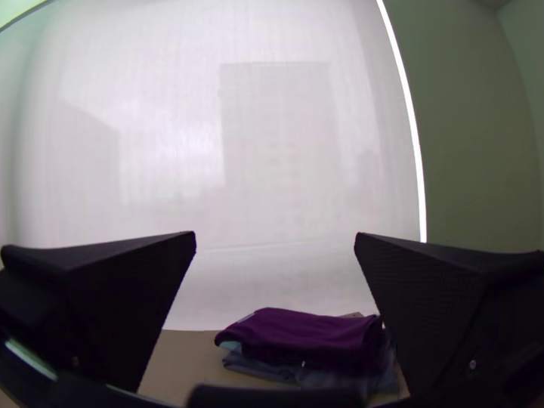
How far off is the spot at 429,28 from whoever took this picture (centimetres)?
59.3 centimetres

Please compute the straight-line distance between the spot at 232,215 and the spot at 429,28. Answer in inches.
34.2 inches

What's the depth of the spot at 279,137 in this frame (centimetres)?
66.0 centimetres

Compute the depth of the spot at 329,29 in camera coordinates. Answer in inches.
26.2 inches

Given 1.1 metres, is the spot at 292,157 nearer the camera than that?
Yep

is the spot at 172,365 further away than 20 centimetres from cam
Yep

